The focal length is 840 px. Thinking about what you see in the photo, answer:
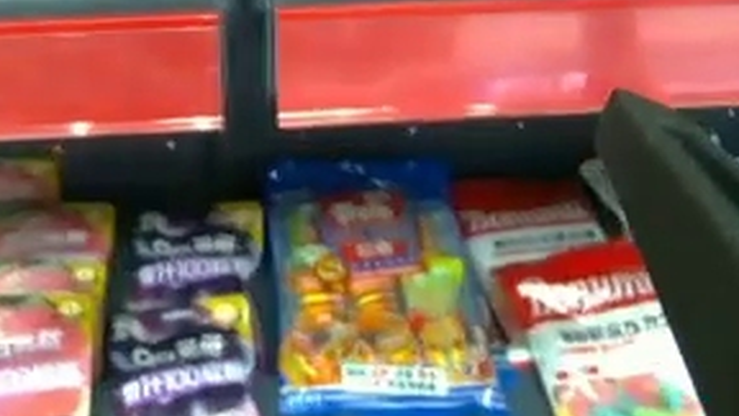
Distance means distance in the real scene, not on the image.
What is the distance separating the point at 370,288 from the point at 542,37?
37.4 cm

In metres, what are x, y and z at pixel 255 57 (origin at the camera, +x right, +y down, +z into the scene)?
(-0.039, -0.050, 0.277)

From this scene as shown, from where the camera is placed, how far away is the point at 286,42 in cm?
26.9

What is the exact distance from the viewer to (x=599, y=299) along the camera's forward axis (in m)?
0.667

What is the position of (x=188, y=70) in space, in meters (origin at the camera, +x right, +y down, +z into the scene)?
(-0.059, -0.044, 0.265)

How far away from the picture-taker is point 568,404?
2.075 ft

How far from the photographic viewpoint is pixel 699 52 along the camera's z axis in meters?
0.308

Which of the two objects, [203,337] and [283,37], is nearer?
[283,37]

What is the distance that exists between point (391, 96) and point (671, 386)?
17.72 inches

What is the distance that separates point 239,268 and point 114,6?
0.407 metres

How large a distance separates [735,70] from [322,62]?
144 millimetres

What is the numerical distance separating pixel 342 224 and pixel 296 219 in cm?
3.6

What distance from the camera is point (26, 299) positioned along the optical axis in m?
0.585

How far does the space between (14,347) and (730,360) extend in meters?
0.548

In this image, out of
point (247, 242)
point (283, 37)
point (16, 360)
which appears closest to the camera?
point (283, 37)

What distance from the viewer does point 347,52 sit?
0.276 metres

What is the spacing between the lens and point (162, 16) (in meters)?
0.259

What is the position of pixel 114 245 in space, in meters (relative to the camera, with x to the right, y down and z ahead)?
(-0.205, 0.031, 0.654)

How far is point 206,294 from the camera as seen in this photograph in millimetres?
632

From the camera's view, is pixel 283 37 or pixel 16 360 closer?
pixel 283 37

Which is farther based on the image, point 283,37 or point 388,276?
point 388,276

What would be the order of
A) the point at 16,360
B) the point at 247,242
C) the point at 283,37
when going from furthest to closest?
the point at 247,242 > the point at 16,360 > the point at 283,37

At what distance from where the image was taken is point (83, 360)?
1.874 ft
